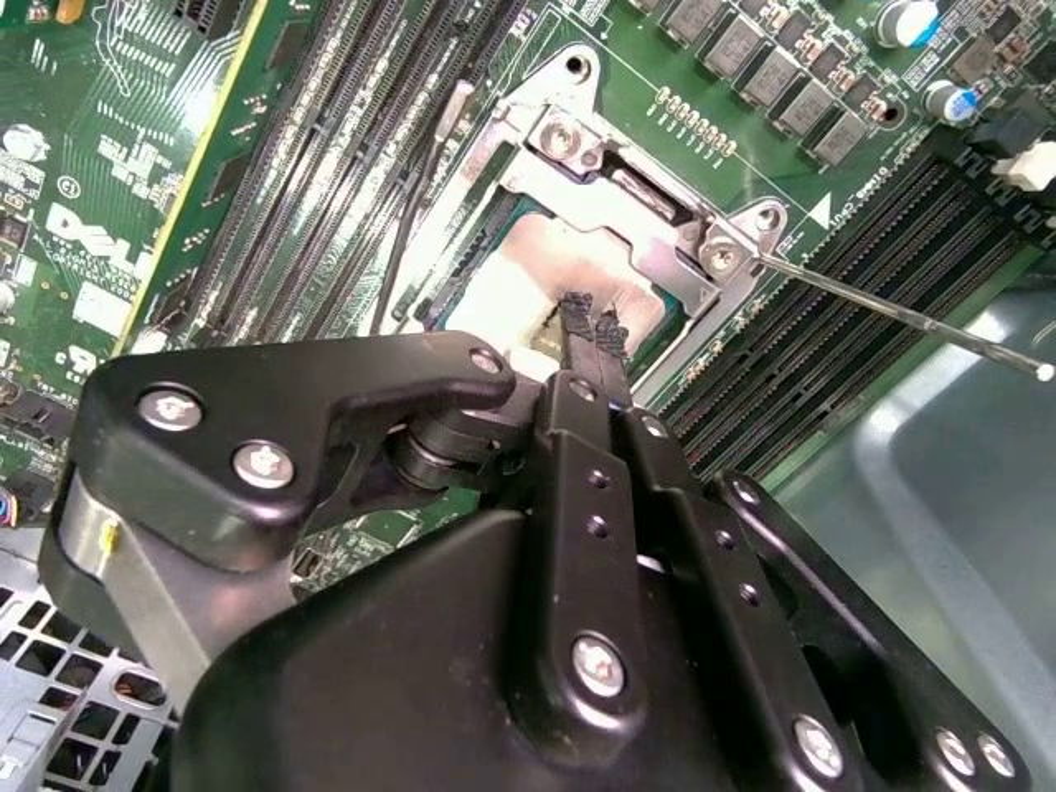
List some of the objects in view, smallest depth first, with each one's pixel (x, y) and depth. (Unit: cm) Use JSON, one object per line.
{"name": "cylindrical capacitor", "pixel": [946, 101], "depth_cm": 13.2}
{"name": "green circuit board", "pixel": [129, 136], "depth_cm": 14.5}
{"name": "green motherboard", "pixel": [169, 179], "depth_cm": 15.0}
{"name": "perforated metal grille", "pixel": [78, 713], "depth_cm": 21.9}

